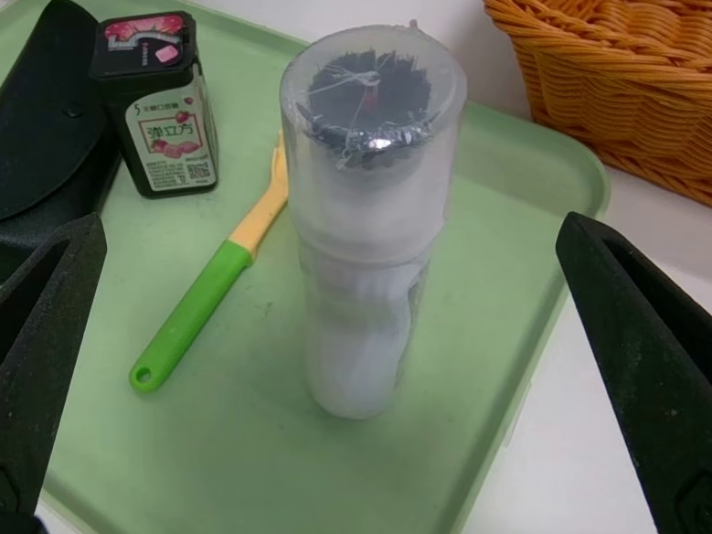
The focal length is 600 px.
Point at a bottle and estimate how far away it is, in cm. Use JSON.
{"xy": [377, 83], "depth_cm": 11.7}
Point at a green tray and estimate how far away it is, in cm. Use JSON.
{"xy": [210, 476], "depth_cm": 22.6}
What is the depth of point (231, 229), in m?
0.289
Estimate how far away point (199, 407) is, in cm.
24.1
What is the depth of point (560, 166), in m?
0.293
